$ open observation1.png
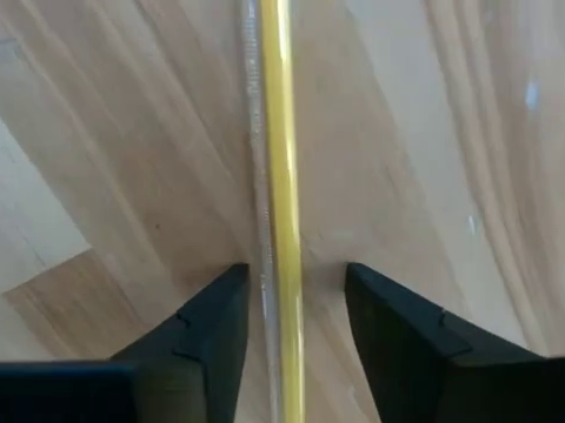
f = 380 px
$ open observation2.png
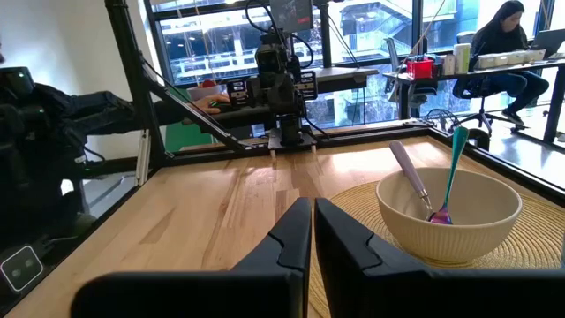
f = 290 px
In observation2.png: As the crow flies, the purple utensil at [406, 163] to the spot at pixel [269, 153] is 442 mm.
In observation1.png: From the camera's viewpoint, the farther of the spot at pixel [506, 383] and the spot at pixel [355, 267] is the spot at pixel [355, 267].
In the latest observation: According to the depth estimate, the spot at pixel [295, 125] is 748 mm from the camera.
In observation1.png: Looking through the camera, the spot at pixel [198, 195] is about 96 mm away.
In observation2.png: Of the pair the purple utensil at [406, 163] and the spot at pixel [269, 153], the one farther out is the spot at pixel [269, 153].
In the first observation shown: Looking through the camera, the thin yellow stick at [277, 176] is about 93 mm away.
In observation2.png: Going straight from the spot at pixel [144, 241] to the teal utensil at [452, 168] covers 462 mm.
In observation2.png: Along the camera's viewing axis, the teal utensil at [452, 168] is 380 mm out.
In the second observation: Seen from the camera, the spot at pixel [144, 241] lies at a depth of 444 mm.
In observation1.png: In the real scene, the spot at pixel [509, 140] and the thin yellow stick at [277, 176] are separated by 58 mm, point to point.
